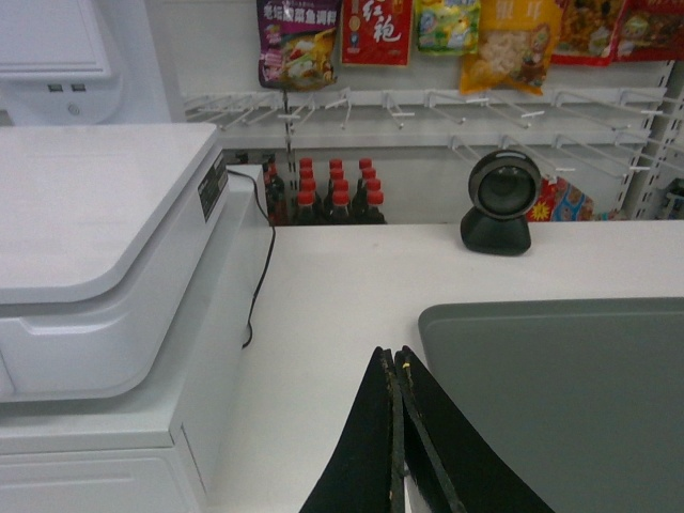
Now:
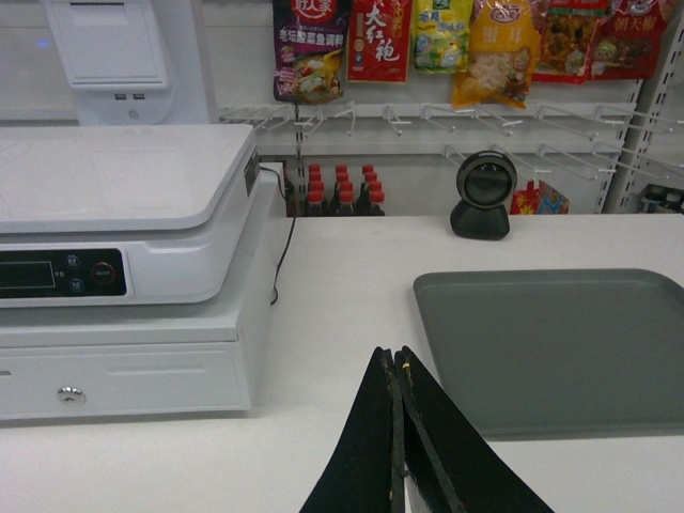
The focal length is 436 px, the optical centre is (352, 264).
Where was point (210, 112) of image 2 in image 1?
[170, 107]
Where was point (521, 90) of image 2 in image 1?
[537, 74]
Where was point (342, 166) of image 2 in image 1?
[337, 160]
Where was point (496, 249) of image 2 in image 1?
[515, 268]
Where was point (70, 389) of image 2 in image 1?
out of view
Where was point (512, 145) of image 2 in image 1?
[525, 136]
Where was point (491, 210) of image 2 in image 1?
[509, 220]
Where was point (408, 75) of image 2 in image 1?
[411, 57]
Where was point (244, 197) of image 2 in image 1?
[199, 221]
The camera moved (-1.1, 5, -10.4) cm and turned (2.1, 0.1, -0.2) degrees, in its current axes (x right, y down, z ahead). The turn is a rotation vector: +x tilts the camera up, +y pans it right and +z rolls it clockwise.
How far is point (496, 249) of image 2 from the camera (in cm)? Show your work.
Match in image 1: (515, 268)
Lens distortion: small
With the camera's turn undone = (515, 268) rotated by (-2.1, -0.1, 0.2) degrees = (514, 285)
Disparity in y = 285 − 249 = 36 px
Pixels from centre = 285 − 264 = 21 px
Depth = (focal length × move down − pixels from centre × move ahead) / disparity = (436 × 5 − 21 × (-10.4)) / 36 = (2180 − (-218.4)) / 36 = 2398.4 / 36 = 66.6 cm
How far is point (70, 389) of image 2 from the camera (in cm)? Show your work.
Match in image 1: out of view, so can't triangulate
Depth ≈ 35.4 cm
